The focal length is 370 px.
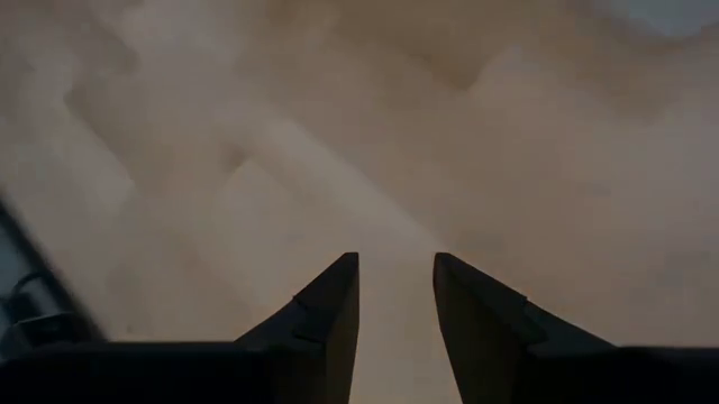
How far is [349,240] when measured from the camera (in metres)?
0.26

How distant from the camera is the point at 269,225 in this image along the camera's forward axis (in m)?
0.28

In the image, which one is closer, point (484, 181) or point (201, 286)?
point (484, 181)

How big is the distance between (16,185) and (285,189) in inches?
11.69

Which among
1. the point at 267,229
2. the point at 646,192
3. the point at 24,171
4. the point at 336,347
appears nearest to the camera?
the point at 336,347

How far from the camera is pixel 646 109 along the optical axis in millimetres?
221

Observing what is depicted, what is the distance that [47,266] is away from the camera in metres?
0.33

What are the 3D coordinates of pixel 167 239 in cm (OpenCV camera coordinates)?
(-16.2, 3.0, 30.2)

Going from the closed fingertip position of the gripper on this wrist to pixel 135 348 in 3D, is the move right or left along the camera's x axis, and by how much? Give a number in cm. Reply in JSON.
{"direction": "left", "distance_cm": 3.3}

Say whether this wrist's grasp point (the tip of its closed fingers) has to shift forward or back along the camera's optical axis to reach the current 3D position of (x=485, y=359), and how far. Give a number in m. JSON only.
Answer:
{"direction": "back", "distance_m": 0.039}

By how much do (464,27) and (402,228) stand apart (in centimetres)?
14.9

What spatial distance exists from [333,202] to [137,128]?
201 mm

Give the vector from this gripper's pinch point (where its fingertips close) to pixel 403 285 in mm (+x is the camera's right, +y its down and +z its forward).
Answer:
(18, 37, 138)

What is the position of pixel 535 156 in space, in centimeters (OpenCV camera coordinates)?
(11.2, -3.1, 23.5)

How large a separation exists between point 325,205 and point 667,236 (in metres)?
0.21

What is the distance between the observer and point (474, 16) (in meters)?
0.26

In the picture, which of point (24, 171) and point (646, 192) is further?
point (24, 171)

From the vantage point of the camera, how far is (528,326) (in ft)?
0.21

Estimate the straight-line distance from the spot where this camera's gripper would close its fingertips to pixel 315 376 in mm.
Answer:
60

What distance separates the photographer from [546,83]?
0.24 m

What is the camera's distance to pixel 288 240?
0.897 ft

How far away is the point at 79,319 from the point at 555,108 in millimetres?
416

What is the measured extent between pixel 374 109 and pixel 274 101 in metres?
0.08

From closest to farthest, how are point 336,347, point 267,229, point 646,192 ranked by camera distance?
point 336,347, point 646,192, point 267,229

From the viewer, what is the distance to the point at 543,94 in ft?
0.78

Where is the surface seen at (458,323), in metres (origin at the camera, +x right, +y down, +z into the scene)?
(0.023, 0.028, 0.085)
